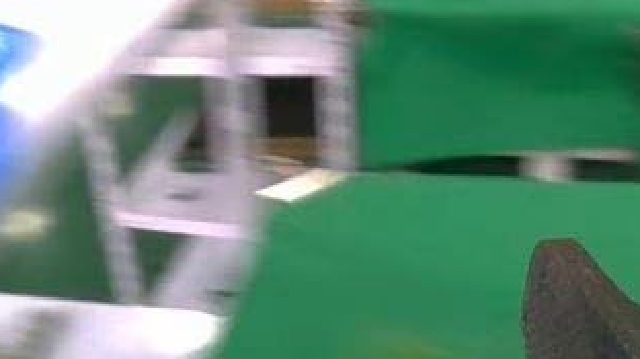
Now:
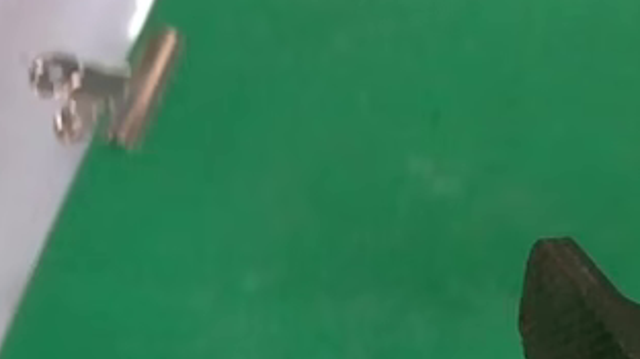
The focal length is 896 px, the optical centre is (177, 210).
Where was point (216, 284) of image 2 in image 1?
out of view
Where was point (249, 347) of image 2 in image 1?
out of view
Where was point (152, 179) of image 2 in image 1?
out of view
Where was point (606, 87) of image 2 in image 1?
out of view
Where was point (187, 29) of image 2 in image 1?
out of view
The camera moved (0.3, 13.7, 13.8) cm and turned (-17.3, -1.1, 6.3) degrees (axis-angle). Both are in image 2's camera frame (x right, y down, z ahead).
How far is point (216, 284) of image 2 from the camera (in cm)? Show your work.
In image 1: out of view, so can't triangulate
Depth by eye ≈ 31.5 cm
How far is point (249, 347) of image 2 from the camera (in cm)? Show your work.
In image 1: out of view, so can't triangulate
Depth by eye ≈ 29.6 cm
